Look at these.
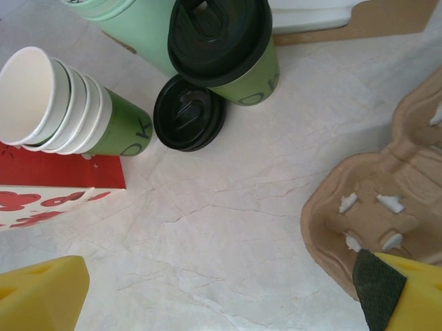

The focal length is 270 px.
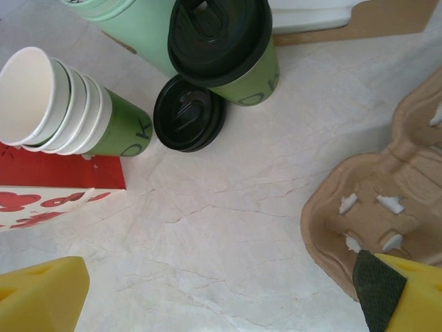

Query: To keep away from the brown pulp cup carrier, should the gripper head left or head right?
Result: left
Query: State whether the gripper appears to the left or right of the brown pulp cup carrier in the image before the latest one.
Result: left
